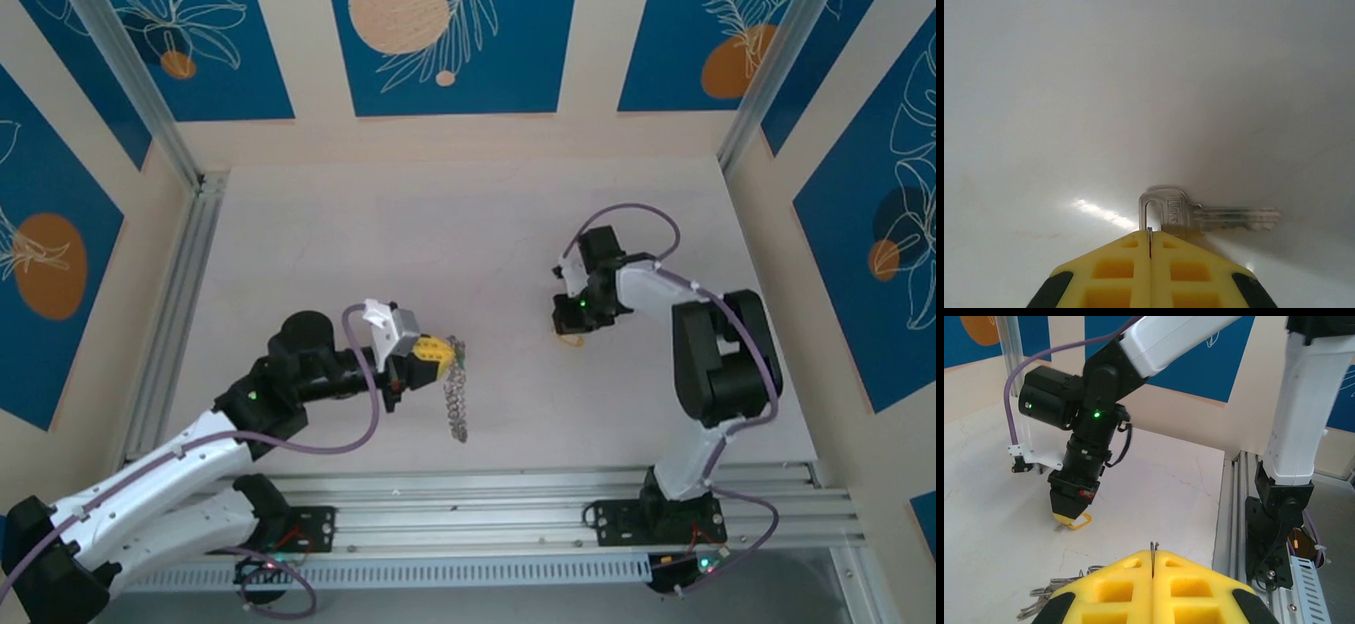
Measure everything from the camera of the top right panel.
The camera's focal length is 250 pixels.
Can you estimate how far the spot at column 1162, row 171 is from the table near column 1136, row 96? 1.2 inches
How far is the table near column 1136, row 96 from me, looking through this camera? 4.0 inches
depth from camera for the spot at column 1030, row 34 4.3 inches
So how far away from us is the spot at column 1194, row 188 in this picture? 4.0 inches
